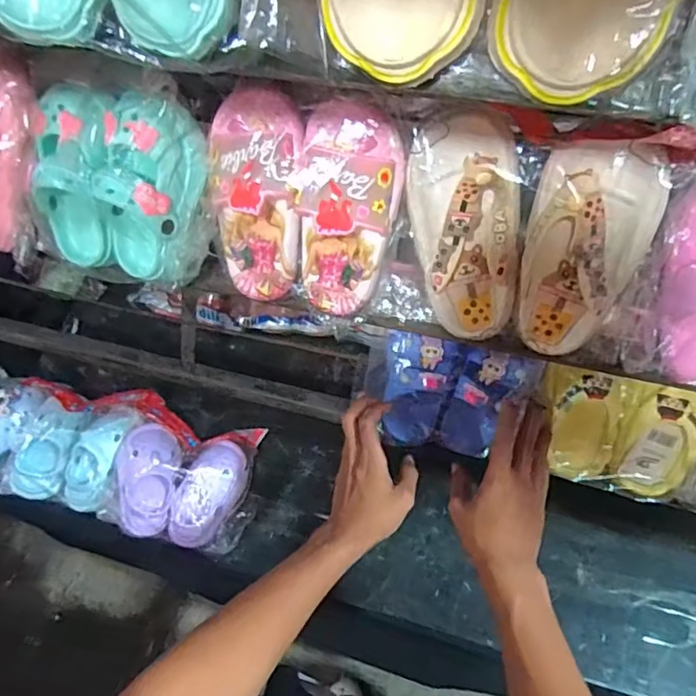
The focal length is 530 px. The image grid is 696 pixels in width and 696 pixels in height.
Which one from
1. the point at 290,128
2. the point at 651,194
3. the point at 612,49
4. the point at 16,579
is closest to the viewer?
the point at 612,49

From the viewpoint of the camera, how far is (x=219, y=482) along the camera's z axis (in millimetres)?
769

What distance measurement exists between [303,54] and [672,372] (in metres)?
0.379

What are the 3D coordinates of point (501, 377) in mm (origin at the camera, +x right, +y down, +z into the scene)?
(165, 33, 579)

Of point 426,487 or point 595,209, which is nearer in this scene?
point 595,209

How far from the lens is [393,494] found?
56.0cm

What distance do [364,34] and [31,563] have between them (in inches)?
65.87

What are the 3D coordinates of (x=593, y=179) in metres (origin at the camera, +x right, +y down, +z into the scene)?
(0.176, -0.121, 0.392)

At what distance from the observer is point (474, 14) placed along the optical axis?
0.863 ft

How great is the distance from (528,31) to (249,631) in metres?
0.446

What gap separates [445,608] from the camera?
73.1 centimetres

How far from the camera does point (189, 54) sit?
0.962ft

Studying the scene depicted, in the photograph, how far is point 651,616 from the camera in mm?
731

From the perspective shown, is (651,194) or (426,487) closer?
(651,194)

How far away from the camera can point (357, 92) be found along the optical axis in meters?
0.406

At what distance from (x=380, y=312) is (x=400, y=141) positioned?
0.154 meters

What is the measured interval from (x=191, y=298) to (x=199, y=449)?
26.9 centimetres

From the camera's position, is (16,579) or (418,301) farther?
(16,579)

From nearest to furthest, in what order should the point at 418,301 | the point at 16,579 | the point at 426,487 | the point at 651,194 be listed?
the point at 651,194, the point at 418,301, the point at 426,487, the point at 16,579

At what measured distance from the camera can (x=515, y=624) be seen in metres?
0.436

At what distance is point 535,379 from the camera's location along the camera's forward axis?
587 millimetres

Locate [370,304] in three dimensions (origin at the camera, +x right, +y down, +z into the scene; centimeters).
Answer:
(2.0, -4.1, 50.4)

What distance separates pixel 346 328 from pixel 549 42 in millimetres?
690
